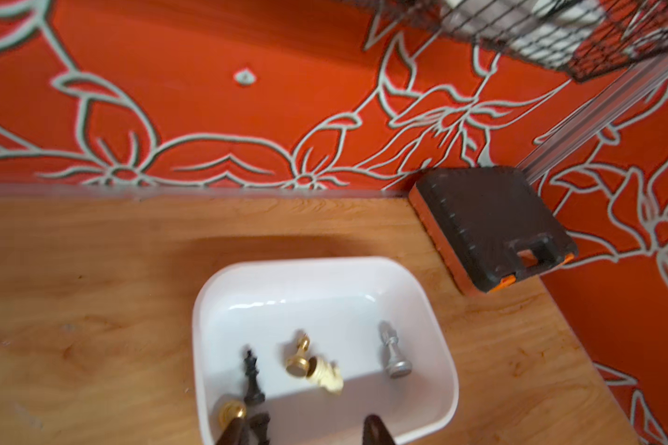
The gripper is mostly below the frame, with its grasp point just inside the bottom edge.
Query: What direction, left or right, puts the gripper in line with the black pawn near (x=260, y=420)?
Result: Left
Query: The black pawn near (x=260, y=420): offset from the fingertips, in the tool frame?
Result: Left: 1.6 inches, then down: 6.4 inches, then forward: 4.9 inches
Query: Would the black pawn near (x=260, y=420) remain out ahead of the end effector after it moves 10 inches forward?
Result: No
